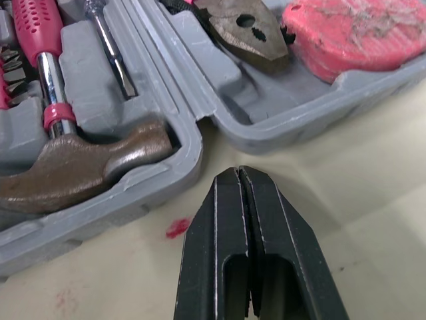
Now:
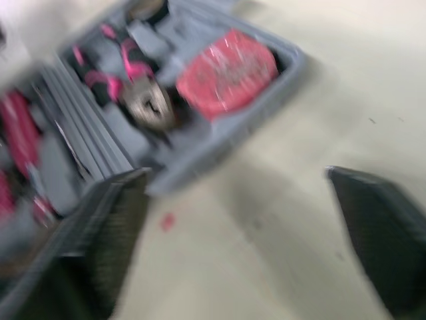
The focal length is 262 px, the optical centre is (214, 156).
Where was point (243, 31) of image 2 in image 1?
out of view
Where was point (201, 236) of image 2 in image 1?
hidden
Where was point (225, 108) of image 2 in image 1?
[369, 61]
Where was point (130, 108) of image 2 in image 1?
[215, 22]
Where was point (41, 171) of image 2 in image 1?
[61, 65]
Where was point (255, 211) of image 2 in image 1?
[374, 204]
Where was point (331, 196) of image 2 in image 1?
out of view
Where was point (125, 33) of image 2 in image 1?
out of view
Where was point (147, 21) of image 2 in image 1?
out of view
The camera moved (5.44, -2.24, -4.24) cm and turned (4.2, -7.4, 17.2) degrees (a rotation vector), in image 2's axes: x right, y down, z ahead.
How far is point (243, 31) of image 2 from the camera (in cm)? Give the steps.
Match in image 1: out of view, so can't triangulate
Depth ≈ 17.0 cm
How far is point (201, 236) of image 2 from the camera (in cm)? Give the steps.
Match in image 1: hidden, so can't triangulate
Depth ≈ 13.1 cm
